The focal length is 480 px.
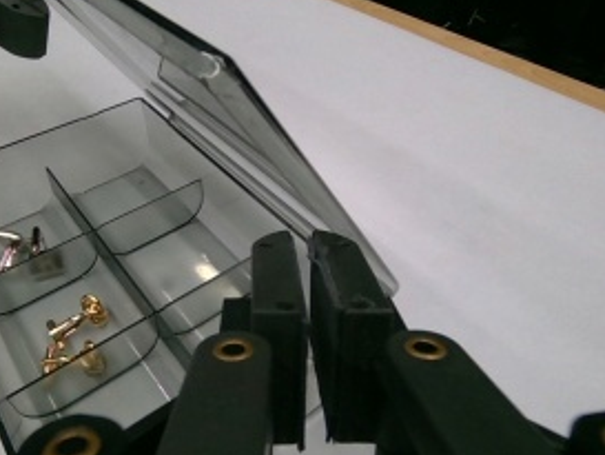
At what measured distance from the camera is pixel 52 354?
0.190m

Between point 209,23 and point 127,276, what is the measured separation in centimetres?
32.2

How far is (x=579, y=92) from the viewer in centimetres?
41.7

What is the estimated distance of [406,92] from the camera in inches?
14.50

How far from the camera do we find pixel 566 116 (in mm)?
353

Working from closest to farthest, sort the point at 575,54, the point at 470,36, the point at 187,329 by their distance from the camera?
the point at 187,329 → the point at 575,54 → the point at 470,36

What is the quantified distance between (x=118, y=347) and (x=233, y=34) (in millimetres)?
330

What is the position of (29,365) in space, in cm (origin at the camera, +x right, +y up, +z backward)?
(-11.4, -5.8, -19.1)

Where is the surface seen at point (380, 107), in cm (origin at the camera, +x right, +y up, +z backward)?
(5.4, 8.5, -35.0)

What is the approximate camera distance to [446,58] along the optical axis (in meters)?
0.409

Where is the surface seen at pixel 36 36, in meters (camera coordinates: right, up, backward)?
(-0.116, 0.083, -0.201)

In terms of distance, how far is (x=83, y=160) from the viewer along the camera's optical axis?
0.255 meters

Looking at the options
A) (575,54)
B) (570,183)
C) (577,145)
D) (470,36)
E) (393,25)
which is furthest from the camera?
(470,36)

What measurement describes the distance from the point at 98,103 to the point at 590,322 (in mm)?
327

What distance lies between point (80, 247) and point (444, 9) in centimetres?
177.7

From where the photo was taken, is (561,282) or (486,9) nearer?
(561,282)

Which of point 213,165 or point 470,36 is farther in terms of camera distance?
point 470,36

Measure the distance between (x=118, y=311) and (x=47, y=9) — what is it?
0.136m

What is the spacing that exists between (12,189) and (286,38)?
27.3 centimetres

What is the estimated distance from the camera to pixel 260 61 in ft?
1.292

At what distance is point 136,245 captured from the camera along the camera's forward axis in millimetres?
237

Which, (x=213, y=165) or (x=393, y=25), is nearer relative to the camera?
(x=213, y=165)

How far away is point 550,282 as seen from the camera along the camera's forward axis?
0.243m
